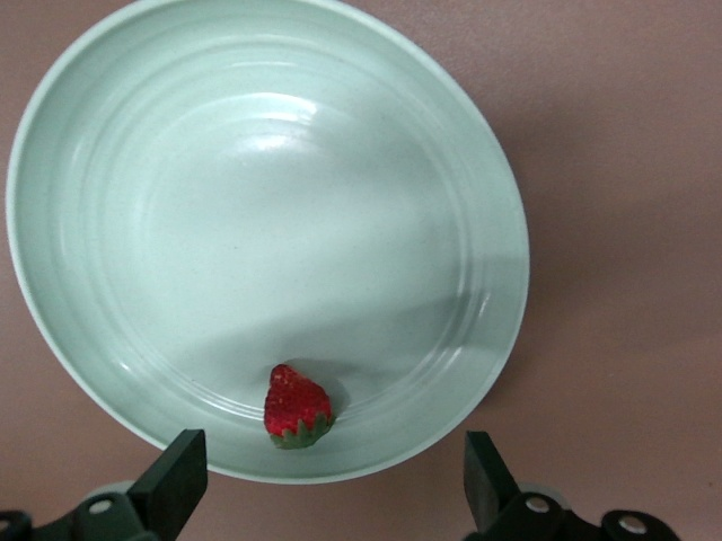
Distance of the plate seen at x=135, y=225 relative to the spot at pixel x=368, y=266, in metres?
Roughly 0.098 m.
Tell me which of the spot at pixel x=675, y=32 and the plate seen at x=135, y=225 sits nearer to the lens.
The spot at pixel x=675, y=32.
Which is closer to the camera if you compare the spot at pixel x=693, y=478 and the spot at pixel x=368, y=266?
The spot at pixel x=368, y=266.
Could you work out the distance between the spot at pixel x=573, y=382 and the spot at pixel x=693, y=478, in metres?
Roughly 0.083 m.
